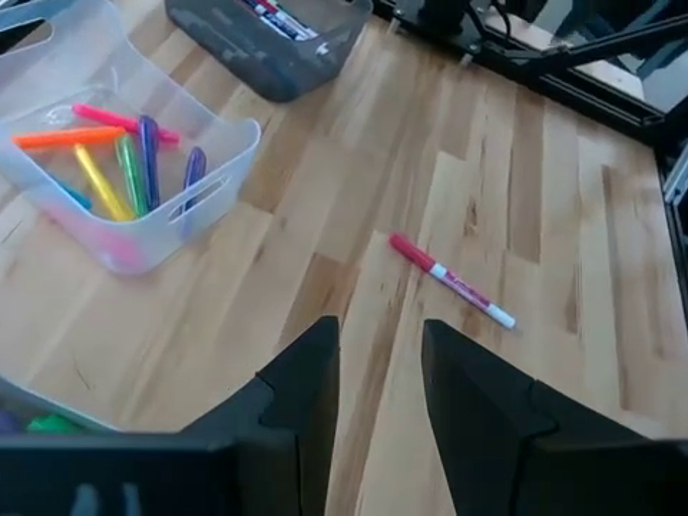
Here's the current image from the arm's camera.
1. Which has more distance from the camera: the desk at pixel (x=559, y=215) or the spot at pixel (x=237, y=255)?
the desk at pixel (x=559, y=215)
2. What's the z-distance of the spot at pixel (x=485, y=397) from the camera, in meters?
0.071m
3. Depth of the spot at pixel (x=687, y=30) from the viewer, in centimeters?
54.3cm
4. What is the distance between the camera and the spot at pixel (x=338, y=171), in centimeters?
45.8cm
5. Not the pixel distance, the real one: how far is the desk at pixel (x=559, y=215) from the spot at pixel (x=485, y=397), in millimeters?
512mm
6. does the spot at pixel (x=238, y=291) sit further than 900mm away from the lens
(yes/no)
no
